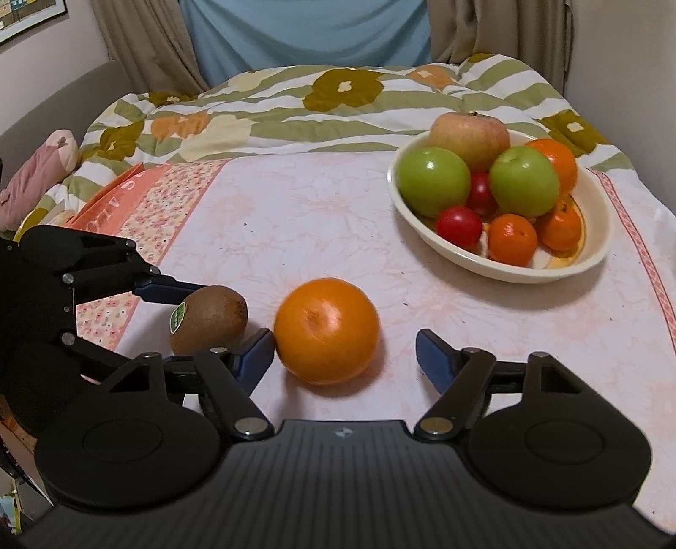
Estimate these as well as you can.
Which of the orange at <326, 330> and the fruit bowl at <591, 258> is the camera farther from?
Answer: fruit bowl
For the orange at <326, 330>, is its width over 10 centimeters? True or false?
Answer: false
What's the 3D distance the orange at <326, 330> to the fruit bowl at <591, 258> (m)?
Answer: 0.177
